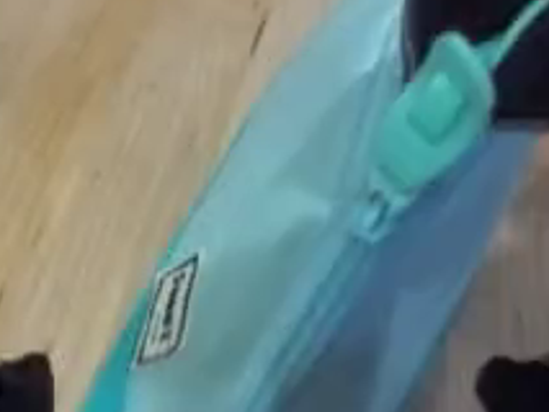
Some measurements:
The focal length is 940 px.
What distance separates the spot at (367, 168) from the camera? 21 cm
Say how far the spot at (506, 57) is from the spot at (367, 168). 4 cm
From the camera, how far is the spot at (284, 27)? 43 cm
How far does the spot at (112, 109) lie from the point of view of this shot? 38 cm
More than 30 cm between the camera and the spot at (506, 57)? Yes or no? no
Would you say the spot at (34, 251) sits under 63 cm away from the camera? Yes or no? yes
